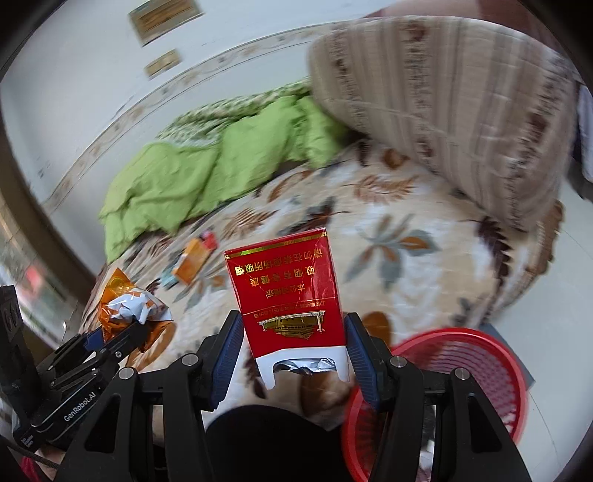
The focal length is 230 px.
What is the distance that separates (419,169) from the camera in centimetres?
47.5

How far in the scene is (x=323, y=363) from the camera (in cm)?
11.5

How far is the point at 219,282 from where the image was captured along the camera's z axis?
443mm

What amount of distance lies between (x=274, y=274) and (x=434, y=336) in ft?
0.686

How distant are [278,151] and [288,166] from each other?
0.074 meters

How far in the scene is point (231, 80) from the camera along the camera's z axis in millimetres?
780

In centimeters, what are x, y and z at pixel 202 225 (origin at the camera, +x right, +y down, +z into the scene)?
(-28.5, -9.9, 68.2)

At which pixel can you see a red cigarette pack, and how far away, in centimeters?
[287,293], 11.4 centimeters

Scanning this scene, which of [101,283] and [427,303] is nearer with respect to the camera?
[427,303]

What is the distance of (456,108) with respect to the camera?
23.6 centimetres

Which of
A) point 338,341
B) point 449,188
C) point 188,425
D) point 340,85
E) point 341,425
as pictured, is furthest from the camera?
point 340,85

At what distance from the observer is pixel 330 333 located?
0.370 feet

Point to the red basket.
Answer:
(493, 356)

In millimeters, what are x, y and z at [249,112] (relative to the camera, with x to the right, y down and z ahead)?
(-173, -570, 766)

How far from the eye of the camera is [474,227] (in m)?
0.288

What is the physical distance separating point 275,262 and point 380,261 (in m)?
0.254

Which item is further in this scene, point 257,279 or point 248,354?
point 248,354

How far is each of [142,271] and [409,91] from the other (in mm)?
854

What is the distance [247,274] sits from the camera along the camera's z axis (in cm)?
11.4
